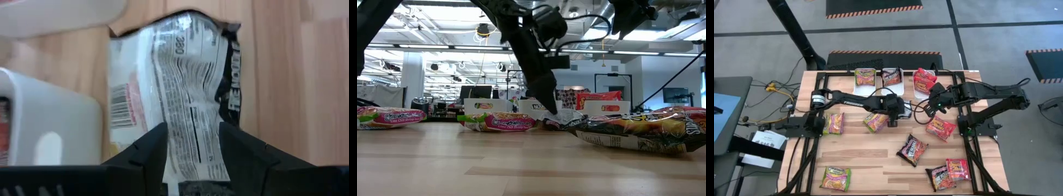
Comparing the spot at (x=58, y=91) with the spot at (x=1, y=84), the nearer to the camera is the spot at (x=58, y=91).
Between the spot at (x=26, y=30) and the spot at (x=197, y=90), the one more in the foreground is the spot at (x=197, y=90).
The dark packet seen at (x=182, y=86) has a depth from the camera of 11.4 centimeters.
